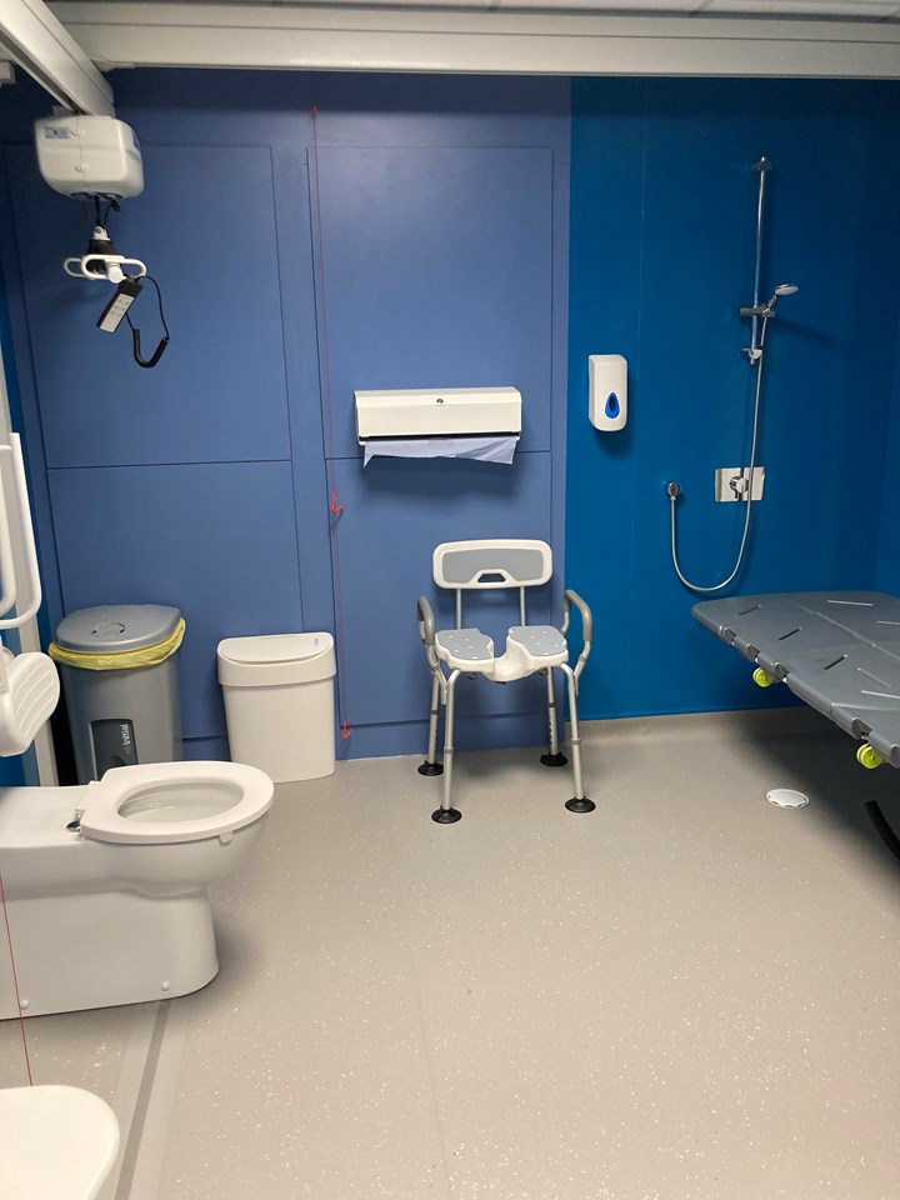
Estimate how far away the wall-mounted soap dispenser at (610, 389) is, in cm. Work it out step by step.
Endpoints: (608, 354), (608, 433)
Real span ~ 26.6 cm
Apparent span = 433 - 354 = 79 px
Focal length ~ 970 px
Distance from the camera = focal length * real span / apparent span = 970 * 26.6 / 79 = 326.6 cm
